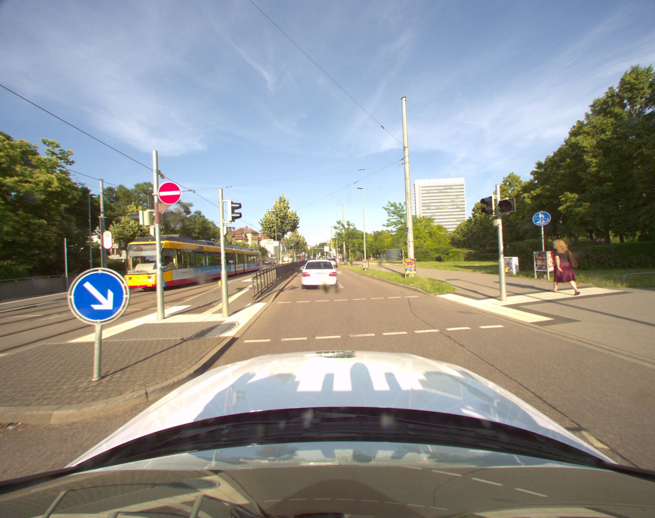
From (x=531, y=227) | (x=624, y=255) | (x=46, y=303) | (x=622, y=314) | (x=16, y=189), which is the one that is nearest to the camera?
(x=622, y=314)

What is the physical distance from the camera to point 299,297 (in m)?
9.90

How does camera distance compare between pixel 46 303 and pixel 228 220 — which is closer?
pixel 228 220

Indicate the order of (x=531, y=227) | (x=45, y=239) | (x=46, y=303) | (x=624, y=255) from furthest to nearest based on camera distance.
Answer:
(x=531, y=227) > (x=45, y=239) > (x=624, y=255) > (x=46, y=303)

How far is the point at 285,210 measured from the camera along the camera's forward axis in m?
19.9

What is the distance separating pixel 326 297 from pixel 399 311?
3.43 m

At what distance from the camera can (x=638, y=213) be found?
14643 millimetres

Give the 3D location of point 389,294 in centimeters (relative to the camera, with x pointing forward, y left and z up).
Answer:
(992, -233, -147)

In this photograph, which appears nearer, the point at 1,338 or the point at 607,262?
the point at 1,338

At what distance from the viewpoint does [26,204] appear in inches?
772

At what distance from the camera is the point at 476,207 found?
65.9m

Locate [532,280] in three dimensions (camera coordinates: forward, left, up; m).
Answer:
(10.57, -8.66, -0.96)

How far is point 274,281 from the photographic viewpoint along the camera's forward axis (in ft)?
46.9

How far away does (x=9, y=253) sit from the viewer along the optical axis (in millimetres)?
18743

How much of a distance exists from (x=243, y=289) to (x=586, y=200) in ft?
77.8

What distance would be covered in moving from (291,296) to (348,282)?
5613 mm

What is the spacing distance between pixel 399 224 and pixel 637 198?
2075cm

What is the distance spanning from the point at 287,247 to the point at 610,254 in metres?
35.3

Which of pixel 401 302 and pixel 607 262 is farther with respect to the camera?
pixel 607 262

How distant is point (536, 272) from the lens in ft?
44.1

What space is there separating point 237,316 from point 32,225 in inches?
938

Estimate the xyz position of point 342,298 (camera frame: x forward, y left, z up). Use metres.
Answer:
(9.33, -0.39, -1.53)

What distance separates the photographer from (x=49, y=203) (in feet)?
67.6
